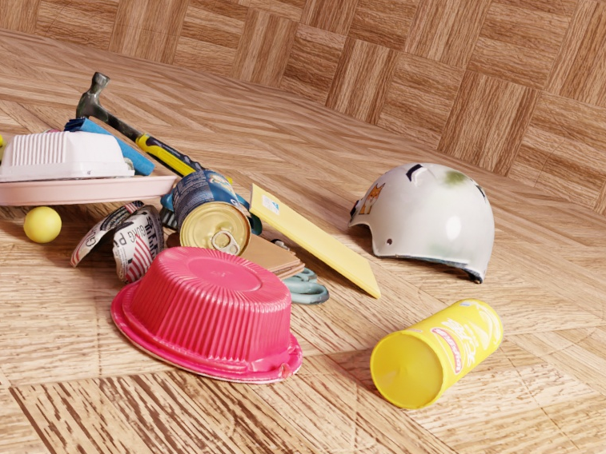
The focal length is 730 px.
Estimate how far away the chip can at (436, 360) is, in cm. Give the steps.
Opposite edges: (374, 385), (501, 322)
Physical size across the line of sight: about 14.4 cm
Size in pixels = sqrt((501 - 374)^2 + (385 - 322)^2) = 142 px
Distance from the camera = focal length * physical size / size in pixels = 730 * 14.4 / 142 = 74.0 cm
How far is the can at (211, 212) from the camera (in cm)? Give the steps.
Opposite edges: (209, 169), (209, 248)
Physical size across the line of sight: about 8.8 cm
Size in pixels = 248 - 169 = 79 px
Distance from the camera = focal length * physical size / size in pixels = 730 * 8.8 / 79 = 81.3 cm
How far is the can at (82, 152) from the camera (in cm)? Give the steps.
Opposite edges: (30, 165), (131, 165)
Physical size across the line of sight: about 14.9 cm
Size in pixels = 131 - 30 = 101 px
Distance from the camera = focal length * physical size / size in pixels = 730 * 14.9 / 101 = 107.7 cm
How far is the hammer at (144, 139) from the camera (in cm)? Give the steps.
Opposite edges: (81, 96), (205, 168)
Physical size across the line of sight: about 24.4 cm
Size in pixels = sqrt((205 - 81)^2 + (168 - 96)^2) = 143 px
Distance from the camera = focal length * physical size / size in pixels = 730 * 24.4 / 143 = 124.6 cm
